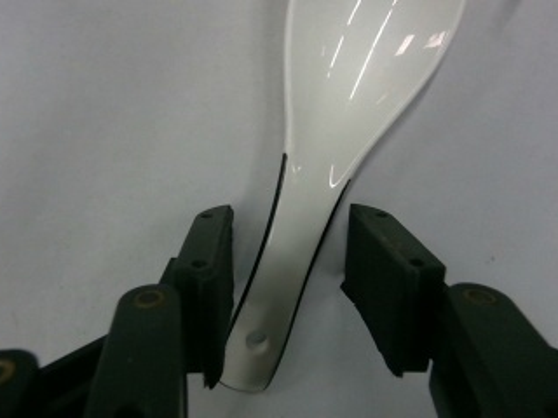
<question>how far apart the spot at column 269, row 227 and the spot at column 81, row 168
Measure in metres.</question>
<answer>roughly 0.058 metres</answer>
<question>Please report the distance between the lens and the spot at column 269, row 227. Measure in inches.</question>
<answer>roughly 4.0 inches</answer>
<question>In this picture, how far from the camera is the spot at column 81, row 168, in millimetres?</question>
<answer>roughly 107 millimetres</answer>
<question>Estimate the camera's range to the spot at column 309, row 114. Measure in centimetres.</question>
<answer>roughly 10.1 centimetres</answer>
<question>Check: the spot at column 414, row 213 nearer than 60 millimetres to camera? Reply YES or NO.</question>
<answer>NO</answer>
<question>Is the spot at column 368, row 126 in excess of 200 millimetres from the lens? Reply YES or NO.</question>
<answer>NO</answer>
